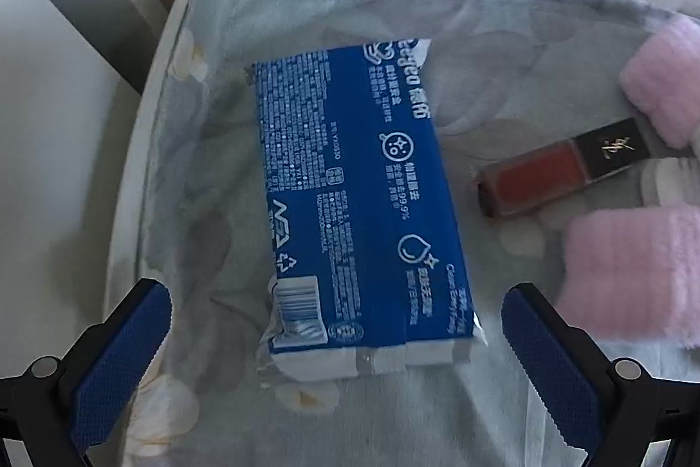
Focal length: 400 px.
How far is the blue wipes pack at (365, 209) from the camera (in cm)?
14.0
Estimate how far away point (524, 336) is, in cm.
9.3
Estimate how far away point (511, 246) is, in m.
0.145
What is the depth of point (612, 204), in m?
0.143
